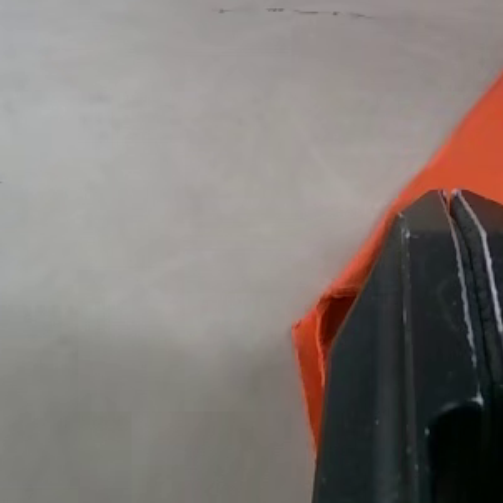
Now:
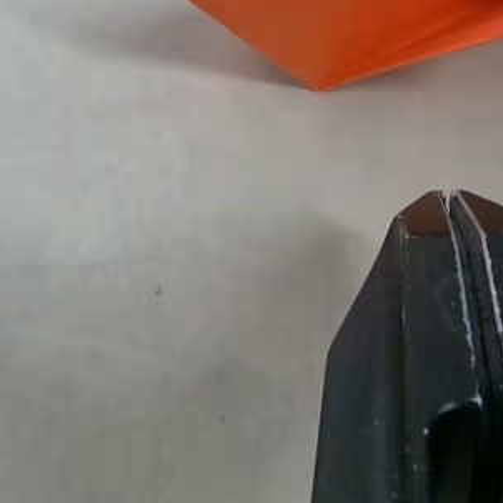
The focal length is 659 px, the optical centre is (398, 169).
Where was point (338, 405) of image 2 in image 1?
on the gripper
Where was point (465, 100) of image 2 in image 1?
out of view
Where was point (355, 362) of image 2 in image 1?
on the gripper
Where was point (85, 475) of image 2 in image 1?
out of view
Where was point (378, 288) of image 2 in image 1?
on the gripper
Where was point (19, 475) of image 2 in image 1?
out of view
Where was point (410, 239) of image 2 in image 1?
on the gripper
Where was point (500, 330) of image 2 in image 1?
on the gripper
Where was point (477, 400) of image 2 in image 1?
on the gripper
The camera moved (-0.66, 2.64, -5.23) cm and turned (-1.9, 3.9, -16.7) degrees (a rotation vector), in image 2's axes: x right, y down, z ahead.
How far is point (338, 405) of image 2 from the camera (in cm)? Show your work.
In image 1: it moves with the camera, so can't triangulate
Depth: about 6.2 cm
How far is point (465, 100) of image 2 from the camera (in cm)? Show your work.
In image 1: out of view, so can't triangulate
Depth: about 15.3 cm
